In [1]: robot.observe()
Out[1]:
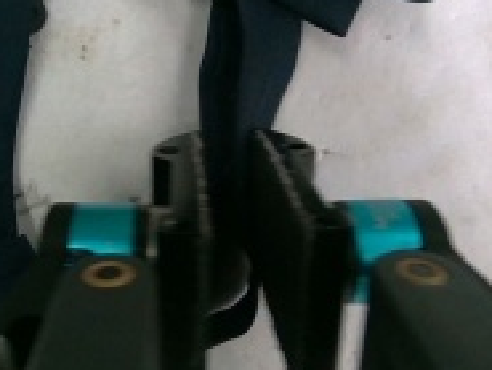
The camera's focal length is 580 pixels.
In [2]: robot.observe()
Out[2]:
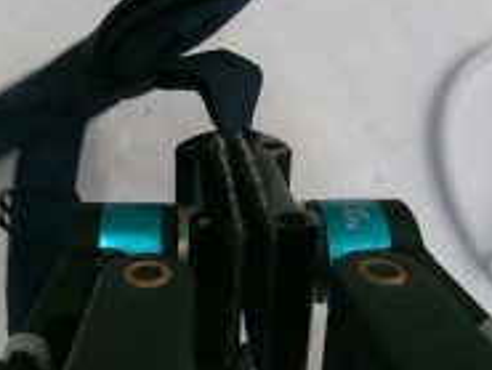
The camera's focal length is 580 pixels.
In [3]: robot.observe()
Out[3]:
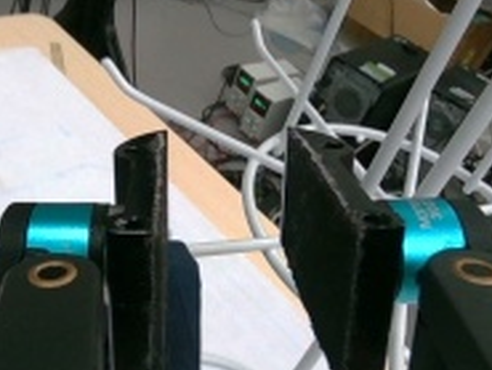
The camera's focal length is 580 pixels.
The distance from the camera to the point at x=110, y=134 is 0.506 meters.
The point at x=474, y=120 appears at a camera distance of 0.163 meters.
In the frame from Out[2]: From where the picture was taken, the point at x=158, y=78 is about 0.160 meters away.
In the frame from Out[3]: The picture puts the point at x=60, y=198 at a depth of 0.425 meters.
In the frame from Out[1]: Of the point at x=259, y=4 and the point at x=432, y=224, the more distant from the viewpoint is the point at x=259, y=4.
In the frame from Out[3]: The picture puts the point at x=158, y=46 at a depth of 2.152 meters.
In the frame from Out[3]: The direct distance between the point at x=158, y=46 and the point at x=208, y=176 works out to 1.724 meters.
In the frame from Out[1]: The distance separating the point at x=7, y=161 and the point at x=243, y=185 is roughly 0.045 meters.
